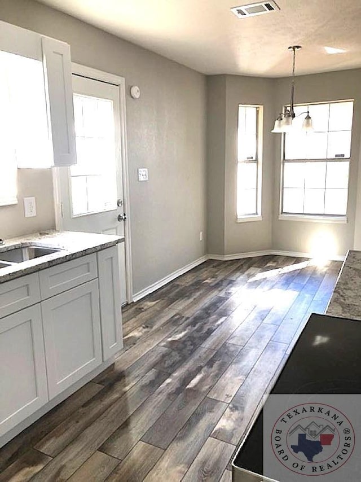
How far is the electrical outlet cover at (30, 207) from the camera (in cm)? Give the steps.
Opposite edges: (28, 197), (30, 217)
Physical span ≈ 14.5 cm
Span in pixels = sqrt((30 - 28)^2 + (217 - 197)^2) = 20 px
Focal length ≈ 400 px
Depth = focal length * physical span / span in pixels = 400 * 14.5 / 20 = 290.0 cm
